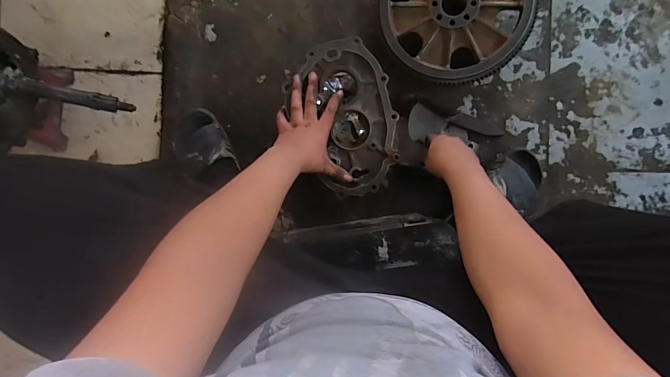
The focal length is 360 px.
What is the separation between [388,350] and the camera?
12.17 inches

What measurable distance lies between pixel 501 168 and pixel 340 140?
1.120 ft

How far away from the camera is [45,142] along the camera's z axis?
0.763 meters

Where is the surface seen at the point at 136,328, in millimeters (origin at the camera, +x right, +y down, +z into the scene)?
(-147, 104, 268)

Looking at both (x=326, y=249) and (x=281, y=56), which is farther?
(x=281, y=56)

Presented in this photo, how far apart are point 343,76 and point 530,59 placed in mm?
427

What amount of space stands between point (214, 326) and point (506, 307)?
0.946 ft

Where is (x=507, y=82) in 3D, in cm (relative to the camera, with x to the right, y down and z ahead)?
(37.3, -22.9, 78.3)

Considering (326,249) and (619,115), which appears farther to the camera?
(619,115)

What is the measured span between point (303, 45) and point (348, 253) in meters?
0.467

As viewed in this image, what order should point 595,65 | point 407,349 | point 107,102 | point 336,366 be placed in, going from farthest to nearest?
point 595,65 > point 107,102 > point 407,349 > point 336,366

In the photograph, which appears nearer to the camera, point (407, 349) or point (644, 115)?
point (407, 349)

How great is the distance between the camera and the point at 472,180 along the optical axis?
48.9 cm

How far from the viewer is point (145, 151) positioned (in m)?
0.818

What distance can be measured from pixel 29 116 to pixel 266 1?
0.490 metres

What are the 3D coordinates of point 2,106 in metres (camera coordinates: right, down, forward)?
(-0.497, -0.123, 0.539)

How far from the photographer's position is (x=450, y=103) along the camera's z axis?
770 millimetres

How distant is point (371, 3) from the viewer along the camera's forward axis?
76.3 cm

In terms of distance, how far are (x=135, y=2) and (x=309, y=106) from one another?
0.501m

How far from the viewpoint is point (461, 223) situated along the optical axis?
0.486m

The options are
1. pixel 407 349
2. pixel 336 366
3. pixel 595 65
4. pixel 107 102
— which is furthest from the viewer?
pixel 595 65

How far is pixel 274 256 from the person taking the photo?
0.450 meters

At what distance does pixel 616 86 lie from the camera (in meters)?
0.770
